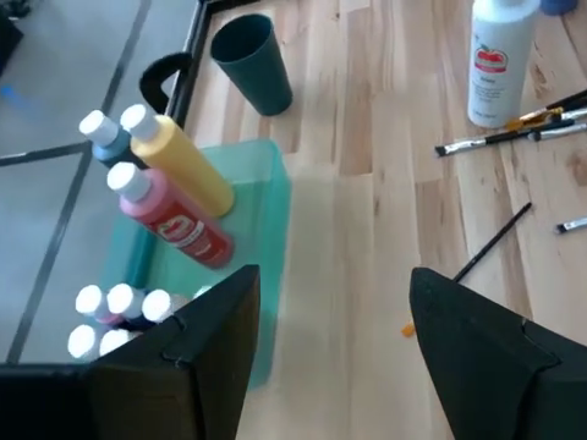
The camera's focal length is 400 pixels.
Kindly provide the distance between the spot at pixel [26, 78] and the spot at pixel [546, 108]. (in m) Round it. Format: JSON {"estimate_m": 3.2}
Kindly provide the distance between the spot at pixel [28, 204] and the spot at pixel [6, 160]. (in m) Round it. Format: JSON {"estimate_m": 0.5}
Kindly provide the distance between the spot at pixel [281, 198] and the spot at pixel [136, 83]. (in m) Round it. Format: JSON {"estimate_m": 2.1}
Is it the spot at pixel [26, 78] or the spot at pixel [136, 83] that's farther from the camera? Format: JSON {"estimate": "spot at pixel [26, 78]"}
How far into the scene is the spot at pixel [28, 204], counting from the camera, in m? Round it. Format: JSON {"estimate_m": 2.1}
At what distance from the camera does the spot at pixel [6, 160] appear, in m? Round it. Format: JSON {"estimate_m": 2.3}
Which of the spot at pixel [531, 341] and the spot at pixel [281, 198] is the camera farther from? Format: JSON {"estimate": "spot at pixel [281, 198]"}
